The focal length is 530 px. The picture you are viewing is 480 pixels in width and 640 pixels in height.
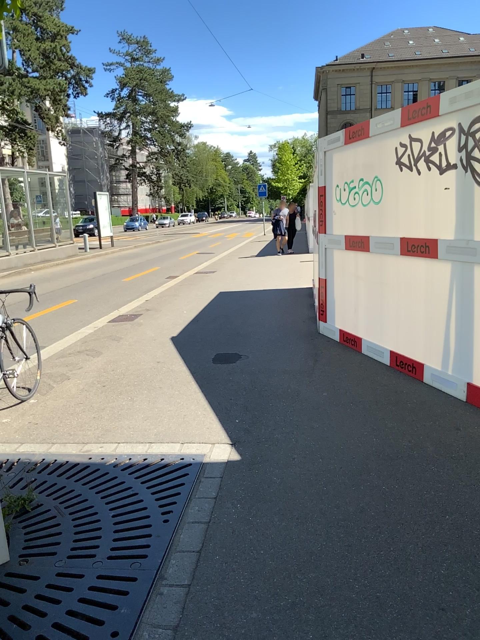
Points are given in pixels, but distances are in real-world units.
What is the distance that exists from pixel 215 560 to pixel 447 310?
2.56 m

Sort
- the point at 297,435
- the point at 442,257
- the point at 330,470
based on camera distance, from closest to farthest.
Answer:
the point at 330,470 → the point at 297,435 → the point at 442,257

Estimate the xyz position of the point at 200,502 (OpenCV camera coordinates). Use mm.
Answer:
(-207, 930, 2688)

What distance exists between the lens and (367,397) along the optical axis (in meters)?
3.98

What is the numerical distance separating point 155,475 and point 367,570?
1.36 m

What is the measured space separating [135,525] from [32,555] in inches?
18.0

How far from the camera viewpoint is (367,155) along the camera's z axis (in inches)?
185

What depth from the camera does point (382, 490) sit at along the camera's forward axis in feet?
8.74

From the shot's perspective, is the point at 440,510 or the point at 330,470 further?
the point at 330,470

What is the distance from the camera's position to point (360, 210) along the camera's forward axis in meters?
4.95

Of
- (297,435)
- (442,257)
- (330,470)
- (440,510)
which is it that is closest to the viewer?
(440,510)

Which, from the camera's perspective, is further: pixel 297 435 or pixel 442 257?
pixel 442 257

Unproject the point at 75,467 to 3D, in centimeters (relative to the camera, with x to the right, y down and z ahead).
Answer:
(-98, 88, 315)

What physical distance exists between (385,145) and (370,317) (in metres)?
1.54

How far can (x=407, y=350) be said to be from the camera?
4.48 m

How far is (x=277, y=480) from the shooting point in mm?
2836

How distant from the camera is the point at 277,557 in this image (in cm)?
220

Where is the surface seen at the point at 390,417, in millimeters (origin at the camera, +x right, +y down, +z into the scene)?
(994, 663, 3557)

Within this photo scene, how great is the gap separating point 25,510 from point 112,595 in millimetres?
815

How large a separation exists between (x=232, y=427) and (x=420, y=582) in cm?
177

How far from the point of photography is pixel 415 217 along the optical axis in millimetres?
4141

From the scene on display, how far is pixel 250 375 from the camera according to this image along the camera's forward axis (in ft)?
15.4

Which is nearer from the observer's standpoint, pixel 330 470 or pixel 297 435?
pixel 330 470
